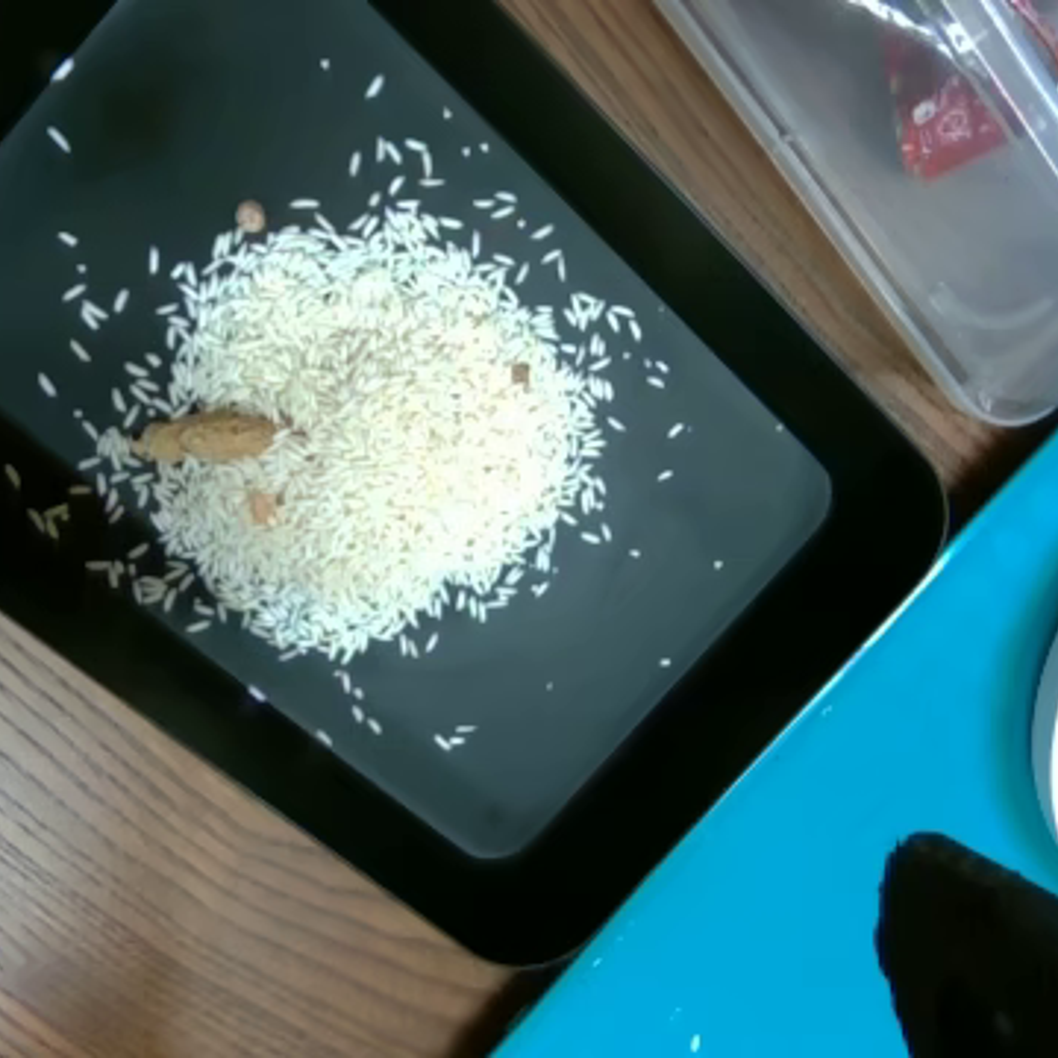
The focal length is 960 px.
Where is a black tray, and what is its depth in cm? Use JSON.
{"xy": [515, 827], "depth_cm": 30.5}
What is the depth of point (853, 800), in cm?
31.9
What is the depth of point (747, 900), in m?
0.322
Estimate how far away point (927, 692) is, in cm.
31.4
